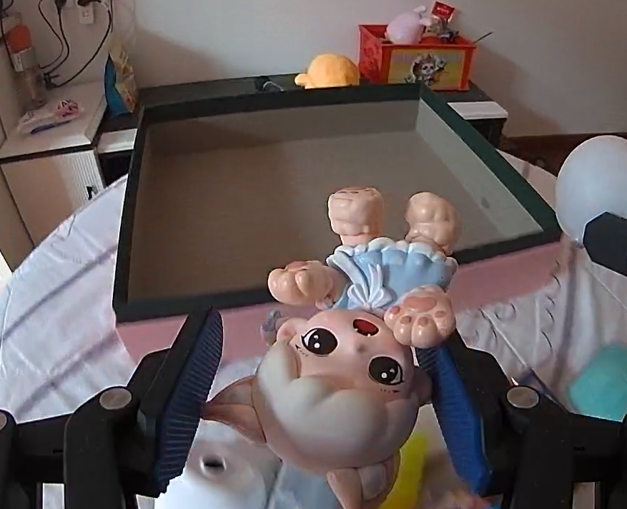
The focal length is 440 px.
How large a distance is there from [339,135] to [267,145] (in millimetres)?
73

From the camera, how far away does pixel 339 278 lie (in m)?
0.106

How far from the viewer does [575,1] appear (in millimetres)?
1331

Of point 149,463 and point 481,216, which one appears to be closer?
point 149,463

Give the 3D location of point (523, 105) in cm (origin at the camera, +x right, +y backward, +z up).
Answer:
(89.6, -163.8, 61.1)

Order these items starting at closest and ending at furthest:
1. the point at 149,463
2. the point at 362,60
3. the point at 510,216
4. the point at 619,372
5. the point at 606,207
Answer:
the point at 149,463, the point at 606,207, the point at 619,372, the point at 510,216, the point at 362,60

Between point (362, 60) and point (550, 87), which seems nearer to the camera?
point (362, 60)

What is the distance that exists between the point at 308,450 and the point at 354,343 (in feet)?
0.085

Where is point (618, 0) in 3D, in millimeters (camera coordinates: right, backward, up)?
(1360, -1345, 1065)

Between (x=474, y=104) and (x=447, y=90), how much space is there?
11.0cm

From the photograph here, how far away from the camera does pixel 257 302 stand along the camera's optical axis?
22.2 centimetres

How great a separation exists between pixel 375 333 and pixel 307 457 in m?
0.032

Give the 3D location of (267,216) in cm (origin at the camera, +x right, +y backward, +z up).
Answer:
(-3.5, -34.0, 2.9)

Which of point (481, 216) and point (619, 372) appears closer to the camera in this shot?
point (619, 372)

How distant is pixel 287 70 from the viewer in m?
1.339

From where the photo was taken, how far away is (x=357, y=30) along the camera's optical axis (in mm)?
1290

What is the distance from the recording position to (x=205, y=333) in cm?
10.8

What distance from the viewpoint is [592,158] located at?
0.134m

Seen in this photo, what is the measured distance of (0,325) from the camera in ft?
0.822

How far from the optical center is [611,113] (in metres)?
1.782

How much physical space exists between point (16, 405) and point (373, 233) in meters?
0.238

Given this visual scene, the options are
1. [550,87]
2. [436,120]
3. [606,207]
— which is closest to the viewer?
[606,207]

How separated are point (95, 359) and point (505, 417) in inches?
9.48
